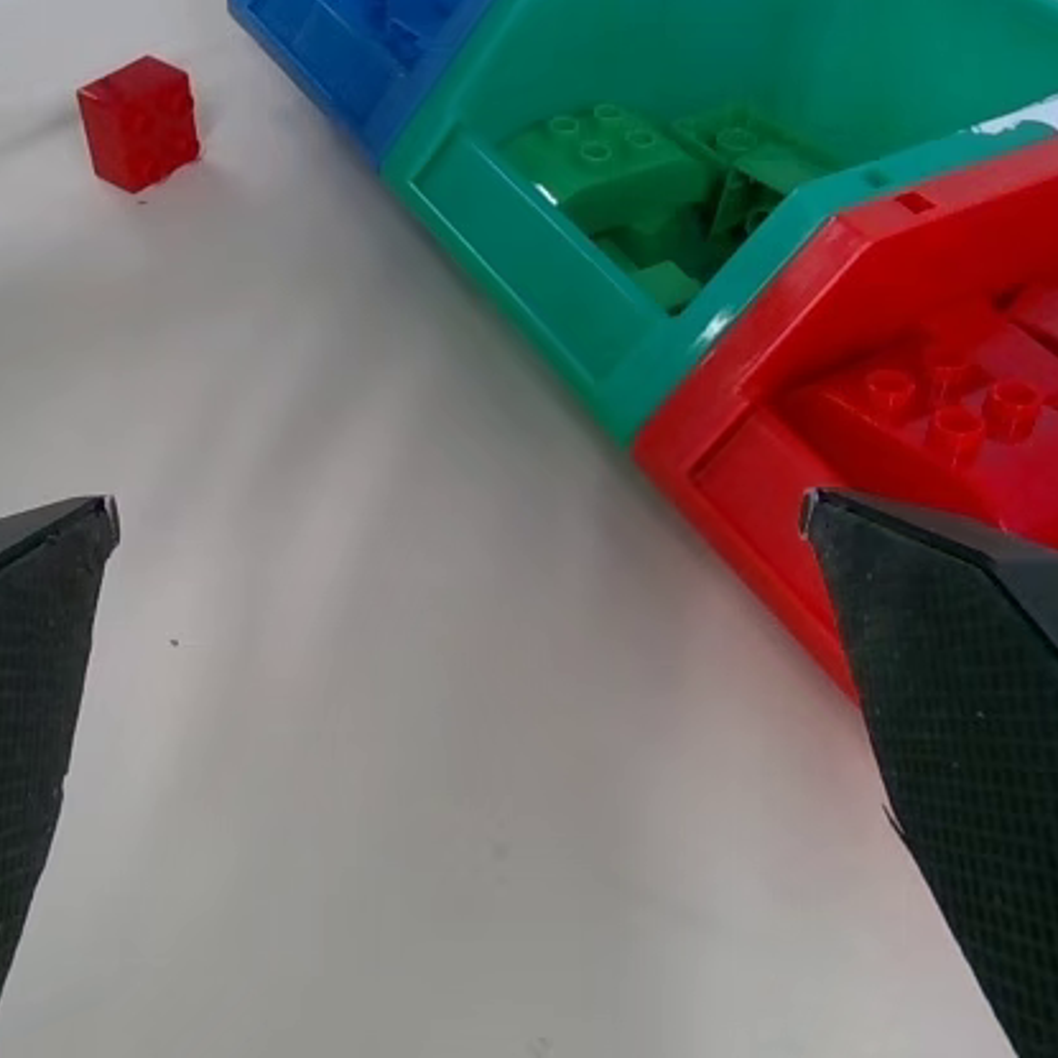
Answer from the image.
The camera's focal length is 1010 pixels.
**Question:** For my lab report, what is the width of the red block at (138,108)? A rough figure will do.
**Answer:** 3 centimetres

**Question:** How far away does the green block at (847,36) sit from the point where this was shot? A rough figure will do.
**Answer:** 32 centimetres

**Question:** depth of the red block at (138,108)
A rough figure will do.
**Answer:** 32 centimetres

